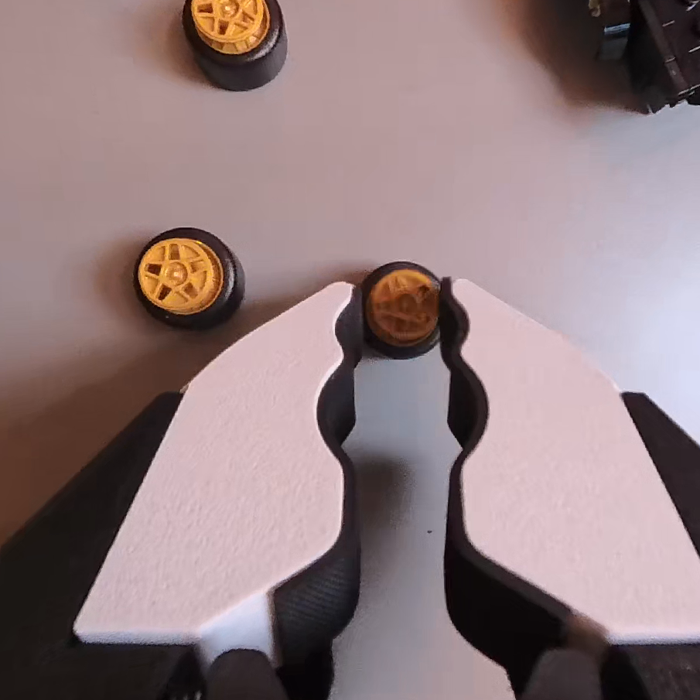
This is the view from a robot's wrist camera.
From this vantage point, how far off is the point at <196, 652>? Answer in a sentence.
I'd estimate 0.065 m.
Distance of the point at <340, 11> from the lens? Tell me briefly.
Close to 0.162 m.
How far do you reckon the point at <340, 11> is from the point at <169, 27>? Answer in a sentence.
I'd say 0.044 m.
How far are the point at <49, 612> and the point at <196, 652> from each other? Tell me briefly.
Estimated: 0.016 m.
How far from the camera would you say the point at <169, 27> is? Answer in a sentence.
That's 0.162 m.
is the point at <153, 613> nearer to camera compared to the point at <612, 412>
yep
